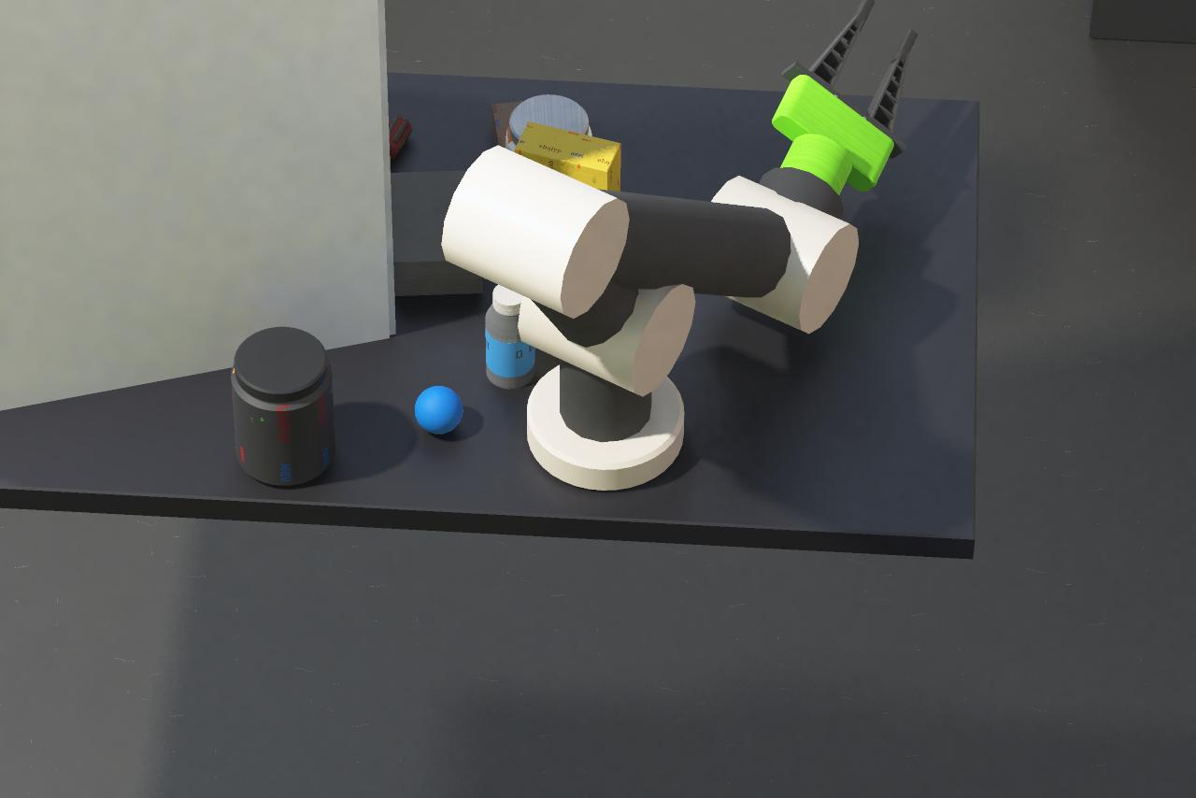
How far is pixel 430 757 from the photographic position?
5.01 meters

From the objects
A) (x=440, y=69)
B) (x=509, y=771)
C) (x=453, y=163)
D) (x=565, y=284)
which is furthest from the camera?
(x=440, y=69)

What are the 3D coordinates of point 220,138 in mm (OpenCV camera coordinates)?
(-324, -223, 4006)

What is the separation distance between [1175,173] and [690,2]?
0.65 metres

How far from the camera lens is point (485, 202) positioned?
3799 mm

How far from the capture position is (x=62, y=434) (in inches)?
163.61

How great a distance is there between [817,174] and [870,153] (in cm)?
8.2

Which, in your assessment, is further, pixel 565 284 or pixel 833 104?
pixel 833 104

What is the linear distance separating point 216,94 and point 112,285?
0.23m

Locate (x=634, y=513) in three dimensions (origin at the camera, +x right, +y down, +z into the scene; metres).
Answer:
(0.032, 0.100, 4.097)

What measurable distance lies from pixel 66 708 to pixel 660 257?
1350mm

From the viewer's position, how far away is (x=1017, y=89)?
18.790 ft

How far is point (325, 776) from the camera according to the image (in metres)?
4.99

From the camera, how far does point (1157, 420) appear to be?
17.557ft

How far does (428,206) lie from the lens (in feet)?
14.08

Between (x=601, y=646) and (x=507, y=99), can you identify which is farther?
(x=601, y=646)

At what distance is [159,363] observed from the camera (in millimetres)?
4185
